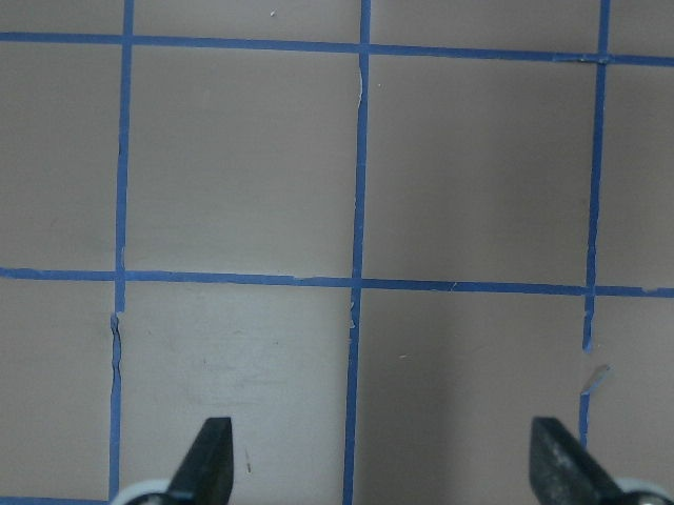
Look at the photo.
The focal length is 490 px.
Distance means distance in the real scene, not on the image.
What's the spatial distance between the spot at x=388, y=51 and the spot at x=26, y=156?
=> Around 38.2cm
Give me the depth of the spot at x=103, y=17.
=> Around 49.3cm
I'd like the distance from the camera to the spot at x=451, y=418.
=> Around 50.6cm
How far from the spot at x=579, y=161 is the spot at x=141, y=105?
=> Around 45.1cm
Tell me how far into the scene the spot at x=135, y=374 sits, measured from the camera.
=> Around 50.0cm
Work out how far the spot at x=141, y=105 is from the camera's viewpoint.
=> Around 49.5cm
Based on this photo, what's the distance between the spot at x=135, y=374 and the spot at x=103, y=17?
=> Around 36.4cm
